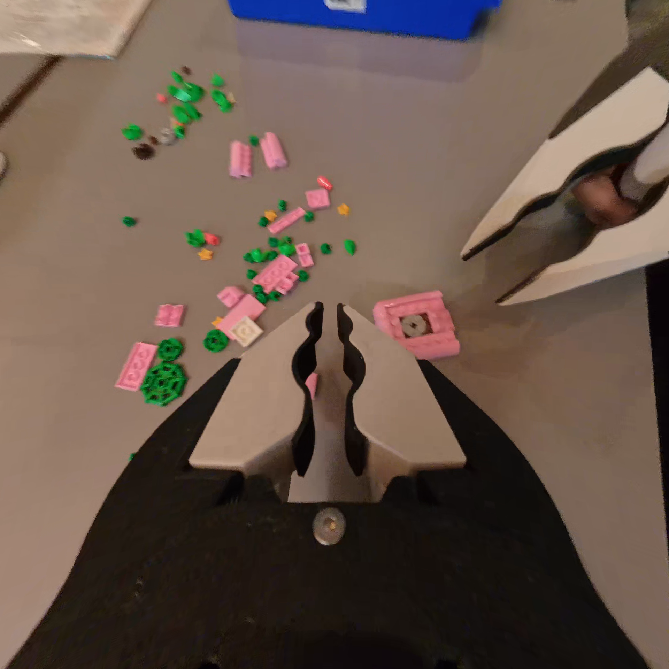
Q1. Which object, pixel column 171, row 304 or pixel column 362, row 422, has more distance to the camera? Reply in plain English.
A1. Pixel column 171, row 304 is the farther one.

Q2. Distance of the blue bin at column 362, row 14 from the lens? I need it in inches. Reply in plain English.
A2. It's about 11.6 inches away.

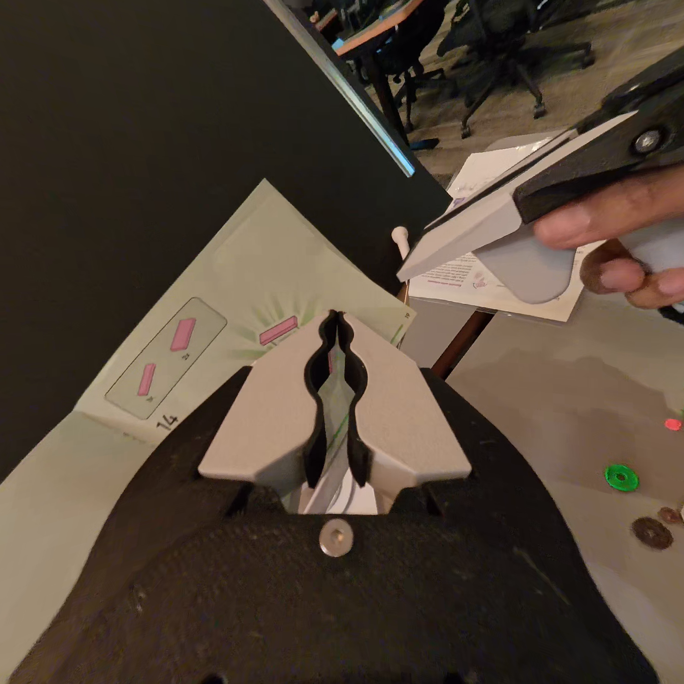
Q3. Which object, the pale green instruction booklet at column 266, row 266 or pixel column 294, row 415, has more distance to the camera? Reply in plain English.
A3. The pale green instruction booklet at column 266, row 266 is the farther one.

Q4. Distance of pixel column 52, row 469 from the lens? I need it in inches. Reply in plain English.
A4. It's about 4.3 inches away.

